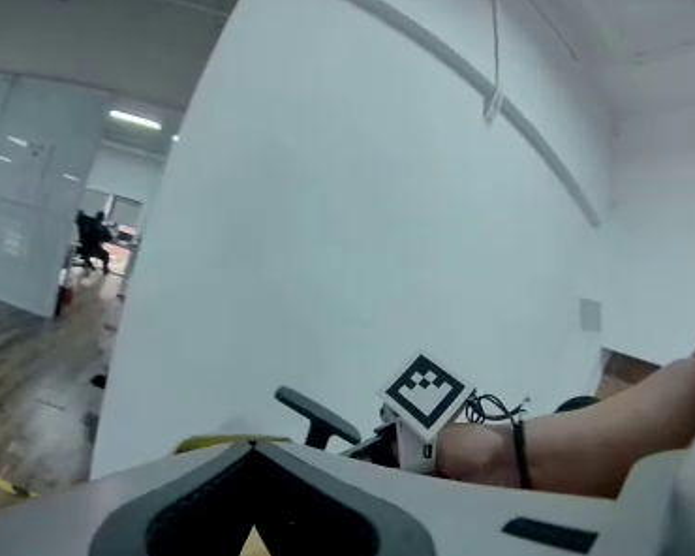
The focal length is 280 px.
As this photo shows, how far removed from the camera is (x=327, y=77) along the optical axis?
84.6 centimetres

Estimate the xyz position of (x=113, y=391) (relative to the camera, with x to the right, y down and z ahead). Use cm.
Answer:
(-67.3, 34.1, 61.1)

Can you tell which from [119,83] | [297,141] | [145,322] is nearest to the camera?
[145,322]

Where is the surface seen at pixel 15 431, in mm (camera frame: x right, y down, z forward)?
(-1464, 715, 610)

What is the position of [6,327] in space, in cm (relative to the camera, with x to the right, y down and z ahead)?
(-263.5, 35.0, 118.3)

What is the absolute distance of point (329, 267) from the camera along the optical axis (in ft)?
2.966

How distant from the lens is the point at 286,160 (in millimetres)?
805

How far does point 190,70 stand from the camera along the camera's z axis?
6.938 feet

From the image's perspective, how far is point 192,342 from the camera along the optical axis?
718 millimetres

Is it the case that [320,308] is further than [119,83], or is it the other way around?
[119,83]

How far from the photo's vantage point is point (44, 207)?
5.441 ft

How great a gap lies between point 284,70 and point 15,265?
3047mm

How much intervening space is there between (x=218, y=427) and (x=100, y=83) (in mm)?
3202

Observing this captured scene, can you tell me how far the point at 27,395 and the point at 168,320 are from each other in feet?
4.404

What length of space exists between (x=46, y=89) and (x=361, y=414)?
12.603 ft

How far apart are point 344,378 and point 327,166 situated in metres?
0.700

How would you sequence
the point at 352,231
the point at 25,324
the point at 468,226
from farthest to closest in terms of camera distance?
the point at 25,324
the point at 468,226
the point at 352,231

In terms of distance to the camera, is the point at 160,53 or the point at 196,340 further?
the point at 160,53

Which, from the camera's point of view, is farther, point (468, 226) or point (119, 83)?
point (119, 83)

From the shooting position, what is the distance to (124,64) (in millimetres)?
1813

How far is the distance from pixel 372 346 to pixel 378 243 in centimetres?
35.4

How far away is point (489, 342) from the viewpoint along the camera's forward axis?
133.9 cm

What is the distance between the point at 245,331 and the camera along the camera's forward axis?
79.1cm
